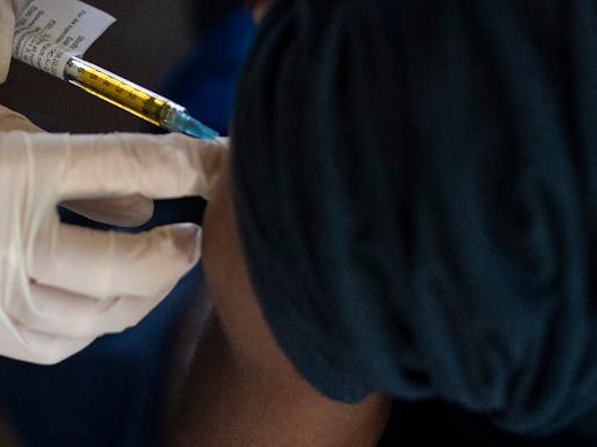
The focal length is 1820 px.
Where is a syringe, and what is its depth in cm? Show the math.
Location: (133, 97)
Endpoints: (65, 65), (218, 138)
Size in the image = sqrt((218 - 65)^2 + (138 - 65)^2) = 170 px
Real size: about 7.2 cm
Depth = focal length * real size / size in the image = 1820 * 7.2 / 170 = 77.1 cm
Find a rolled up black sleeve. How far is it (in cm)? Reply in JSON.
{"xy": [457, 158], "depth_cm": 62.6}
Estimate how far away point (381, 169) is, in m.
0.64
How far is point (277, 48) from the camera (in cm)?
67.5
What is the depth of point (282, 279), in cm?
66.4
